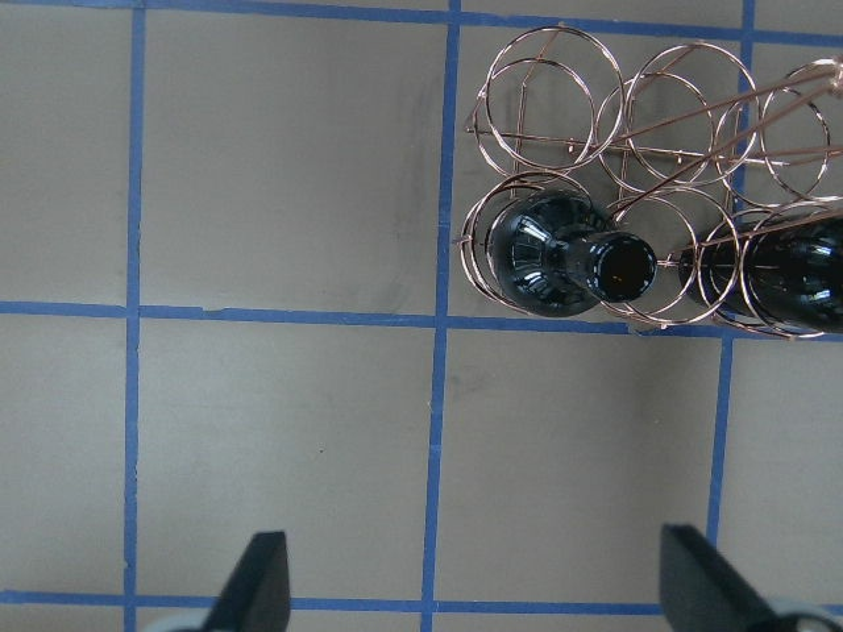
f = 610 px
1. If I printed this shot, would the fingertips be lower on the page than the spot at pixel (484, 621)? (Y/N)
N.
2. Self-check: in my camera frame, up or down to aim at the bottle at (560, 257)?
Up.
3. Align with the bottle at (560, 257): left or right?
Right.
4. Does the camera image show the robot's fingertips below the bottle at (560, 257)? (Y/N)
Y.
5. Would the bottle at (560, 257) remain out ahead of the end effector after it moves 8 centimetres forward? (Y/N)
Y.
